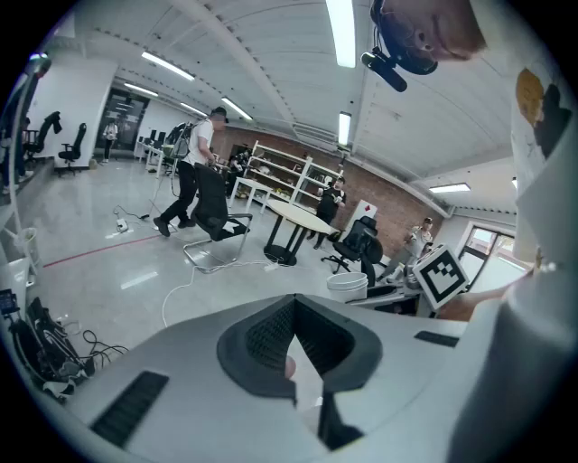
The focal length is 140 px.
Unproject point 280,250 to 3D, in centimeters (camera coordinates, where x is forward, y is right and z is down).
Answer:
(225.9, -17.2, 36.8)

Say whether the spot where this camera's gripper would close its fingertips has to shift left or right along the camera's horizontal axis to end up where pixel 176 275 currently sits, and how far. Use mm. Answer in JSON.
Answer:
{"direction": "left", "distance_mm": 1028}

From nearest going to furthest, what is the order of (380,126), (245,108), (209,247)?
(209,247) < (380,126) < (245,108)

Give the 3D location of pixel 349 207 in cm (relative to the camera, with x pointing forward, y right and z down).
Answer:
(427.3, 196.5, -71.6)

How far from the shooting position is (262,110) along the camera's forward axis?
3.38 meters

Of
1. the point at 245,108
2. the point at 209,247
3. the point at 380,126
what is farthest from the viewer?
the point at 245,108

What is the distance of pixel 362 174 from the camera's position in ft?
12.98

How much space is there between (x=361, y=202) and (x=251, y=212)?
10.173 ft

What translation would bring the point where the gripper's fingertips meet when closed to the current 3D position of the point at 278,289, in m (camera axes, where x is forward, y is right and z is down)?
(1.337, -0.143, 0.629)

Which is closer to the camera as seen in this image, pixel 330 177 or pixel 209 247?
pixel 209 247

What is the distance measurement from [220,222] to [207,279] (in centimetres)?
56.3

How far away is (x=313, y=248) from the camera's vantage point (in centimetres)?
309.0

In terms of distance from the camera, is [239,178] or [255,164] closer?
[239,178]

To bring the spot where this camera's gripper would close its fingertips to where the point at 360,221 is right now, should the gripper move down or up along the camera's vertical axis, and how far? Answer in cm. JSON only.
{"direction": "up", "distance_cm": 21.8}

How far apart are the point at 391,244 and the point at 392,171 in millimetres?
2425

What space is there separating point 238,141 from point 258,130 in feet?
3.26

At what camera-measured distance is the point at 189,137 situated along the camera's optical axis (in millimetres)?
1108

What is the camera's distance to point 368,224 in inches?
99.33

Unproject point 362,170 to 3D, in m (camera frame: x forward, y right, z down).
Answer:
(3.932, 2.340, -1.911)

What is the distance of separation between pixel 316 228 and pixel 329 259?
129.4 centimetres

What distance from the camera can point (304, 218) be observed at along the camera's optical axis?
1748 millimetres

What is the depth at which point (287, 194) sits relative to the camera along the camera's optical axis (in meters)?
4.37

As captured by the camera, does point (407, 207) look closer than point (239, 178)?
No

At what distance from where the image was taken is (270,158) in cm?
448.7

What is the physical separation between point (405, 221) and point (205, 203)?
5265 mm

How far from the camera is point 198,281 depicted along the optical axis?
1.05m

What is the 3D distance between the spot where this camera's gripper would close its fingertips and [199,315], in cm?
113.6
